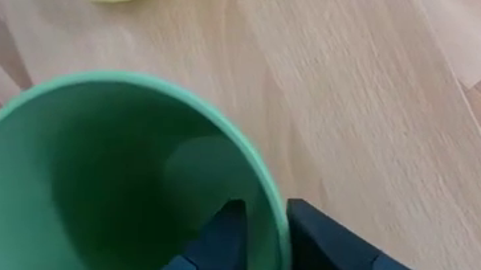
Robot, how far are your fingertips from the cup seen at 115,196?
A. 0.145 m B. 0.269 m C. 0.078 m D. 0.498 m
C
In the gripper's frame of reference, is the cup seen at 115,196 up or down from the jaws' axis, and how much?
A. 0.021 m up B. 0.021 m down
B
